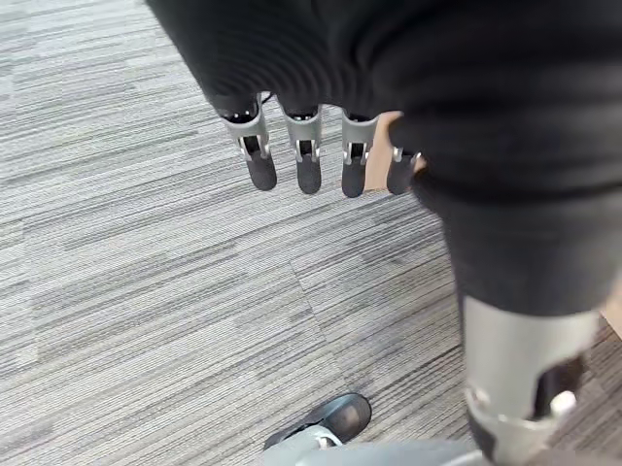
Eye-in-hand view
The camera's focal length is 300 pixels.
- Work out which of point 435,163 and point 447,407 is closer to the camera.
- Pretty sure it's point 435,163.
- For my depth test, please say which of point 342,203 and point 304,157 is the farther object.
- Point 342,203, I'd say.
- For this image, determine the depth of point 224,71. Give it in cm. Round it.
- About 8 cm.
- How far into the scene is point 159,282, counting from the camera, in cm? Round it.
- The camera is 56 cm from point 159,282.
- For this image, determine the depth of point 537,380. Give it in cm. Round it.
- Estimated at 7 cm.
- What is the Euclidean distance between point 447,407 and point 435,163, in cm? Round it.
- About 57 cm apart.
